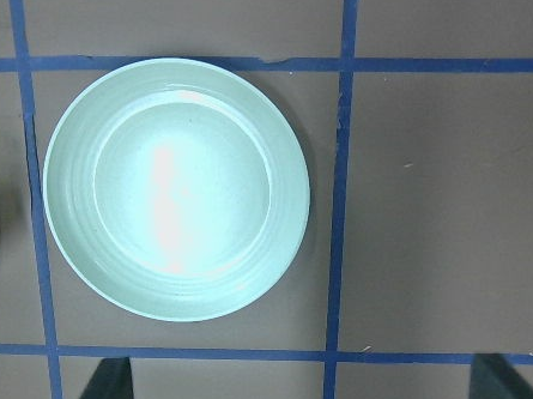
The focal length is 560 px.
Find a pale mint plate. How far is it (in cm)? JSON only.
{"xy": [176, 179], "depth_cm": 42.8}
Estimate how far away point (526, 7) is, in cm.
39.1
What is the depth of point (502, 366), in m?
0.133
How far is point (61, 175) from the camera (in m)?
0.418
